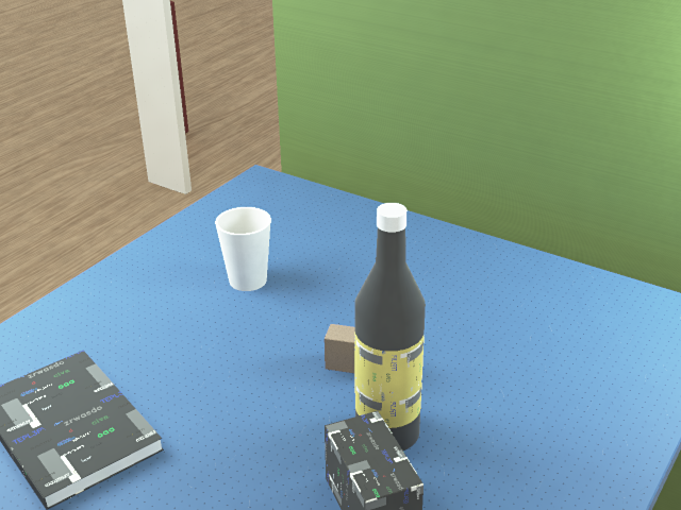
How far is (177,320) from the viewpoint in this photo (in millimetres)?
1265

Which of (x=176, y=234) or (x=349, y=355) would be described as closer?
(x=349, y=355)

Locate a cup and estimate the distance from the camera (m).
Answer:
[245, 248], 1.273 m

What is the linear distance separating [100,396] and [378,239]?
420mm

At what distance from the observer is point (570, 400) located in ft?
3.66

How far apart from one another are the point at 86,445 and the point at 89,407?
0.07m

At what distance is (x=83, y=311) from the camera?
1.28 meters

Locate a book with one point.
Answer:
(67, 427)

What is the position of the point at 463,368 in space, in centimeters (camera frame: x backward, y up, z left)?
(-117.0, -14.6, -15.9)

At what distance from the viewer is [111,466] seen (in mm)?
1013

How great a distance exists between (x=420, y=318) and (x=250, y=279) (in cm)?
41.3

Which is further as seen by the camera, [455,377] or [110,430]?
[455,377]

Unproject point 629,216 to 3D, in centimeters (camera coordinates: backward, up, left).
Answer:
(-139.6, 6.0, -44.5)

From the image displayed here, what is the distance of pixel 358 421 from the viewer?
969 mm

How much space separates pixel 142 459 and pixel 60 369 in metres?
0.19

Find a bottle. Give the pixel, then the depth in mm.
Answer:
(391, 333), 949 mm

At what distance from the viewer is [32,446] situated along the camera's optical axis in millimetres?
1032

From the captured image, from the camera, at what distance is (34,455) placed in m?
1.02

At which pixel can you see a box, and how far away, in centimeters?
[369,466], 91.3 centimeters

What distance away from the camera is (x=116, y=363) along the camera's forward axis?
118.6cm

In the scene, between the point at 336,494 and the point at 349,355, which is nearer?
the point at 336,494
